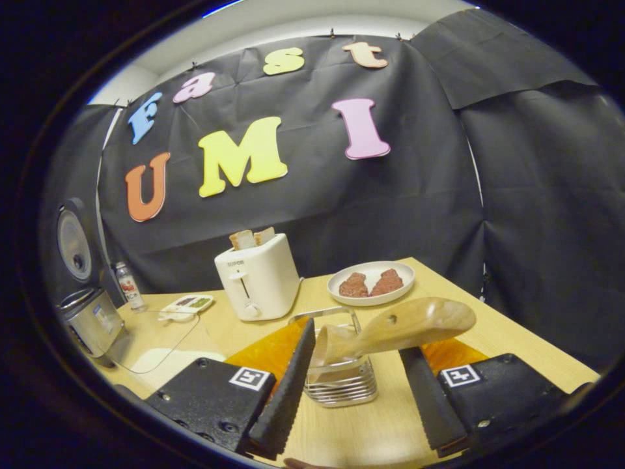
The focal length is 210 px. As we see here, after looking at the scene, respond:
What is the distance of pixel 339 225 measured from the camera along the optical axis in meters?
0.73

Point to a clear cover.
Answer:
(152, 339)

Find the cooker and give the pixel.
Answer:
[87, 319]

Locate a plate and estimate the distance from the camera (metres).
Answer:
[372,283], 0.469 metres

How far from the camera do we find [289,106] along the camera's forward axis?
0.70 metres

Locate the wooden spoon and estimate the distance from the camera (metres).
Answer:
(400, 329), 0.088 metres

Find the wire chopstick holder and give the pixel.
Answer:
(338, 381)

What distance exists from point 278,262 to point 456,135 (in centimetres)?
84.0

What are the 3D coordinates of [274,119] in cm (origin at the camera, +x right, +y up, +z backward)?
(-17.1, 50.7, -71.1)

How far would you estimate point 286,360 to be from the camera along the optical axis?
0.307 ft

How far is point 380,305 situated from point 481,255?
0.65 metres

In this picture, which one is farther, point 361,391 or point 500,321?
point 500,321

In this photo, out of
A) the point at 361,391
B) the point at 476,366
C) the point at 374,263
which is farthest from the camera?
the point at 374,263

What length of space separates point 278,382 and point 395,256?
72.4 cm

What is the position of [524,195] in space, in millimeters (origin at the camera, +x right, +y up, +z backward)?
(687, 160, -419)

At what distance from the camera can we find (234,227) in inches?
29.21

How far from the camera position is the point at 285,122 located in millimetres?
711

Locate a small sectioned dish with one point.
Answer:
[188,303]

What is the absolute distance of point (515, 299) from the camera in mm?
495

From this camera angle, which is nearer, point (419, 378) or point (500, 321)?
point (419, 378)

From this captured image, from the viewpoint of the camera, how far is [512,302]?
512 millimetres

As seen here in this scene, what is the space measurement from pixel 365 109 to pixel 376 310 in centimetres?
78.1

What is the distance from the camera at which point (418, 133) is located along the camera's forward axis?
2.156 feet
